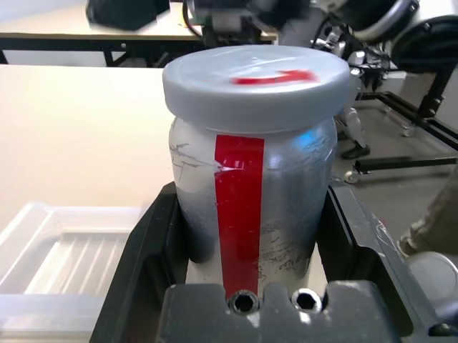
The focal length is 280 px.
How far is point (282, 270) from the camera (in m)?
0.100
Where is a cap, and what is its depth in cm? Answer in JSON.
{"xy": [247, 88], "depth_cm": 6.9}
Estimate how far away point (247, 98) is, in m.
0.067
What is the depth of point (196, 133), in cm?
7.9
